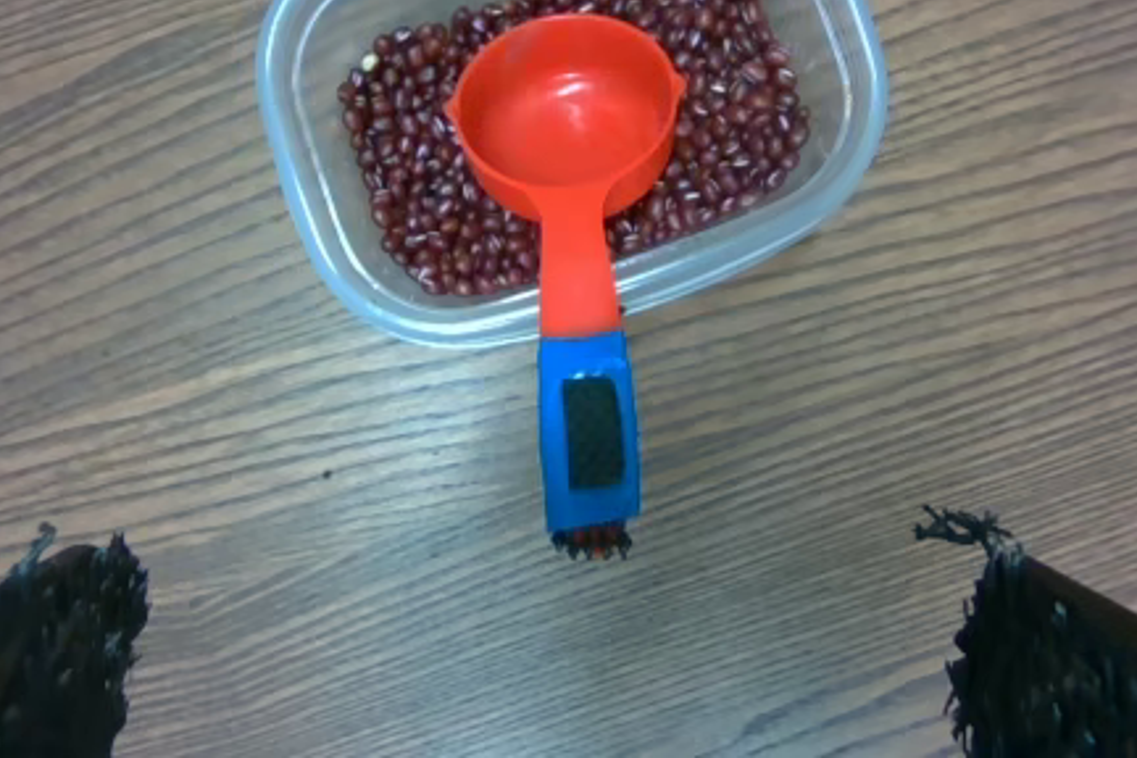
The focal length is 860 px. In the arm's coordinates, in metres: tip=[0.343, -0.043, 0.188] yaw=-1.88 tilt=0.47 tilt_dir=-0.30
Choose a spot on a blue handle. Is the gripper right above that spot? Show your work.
Blue handle: at (588, 427)
Where the gripper would land: (564, 449)
Error right in the image: about 0.006 m
Error up in the image: about 0.005 m
Image right, in the arm's axes = (cos(yaw), sin(yaw)) = (cos(-1.88), sin(-1.88)) = (-0.304, -0.953)
Image up, in the arm's axes = (-sin(yaw), cos(yaw)) = (0.953, -0.304)
Move = error right * image right + error up * image up = 0.006 * (-0.304, -0.953) + 0.005 * (0.953, -0.304) = (0.003, -0.007) m
Goal = tip + move = (0.343, -0.043) + (0.003, -0.007) = (0.346, -0.050) m
Distance to move = sqrt(0.003^2 + (-0.007)^2) = 0.008 m
Lined up (within 0.02 m)? 0.008 < 0.02, so yes
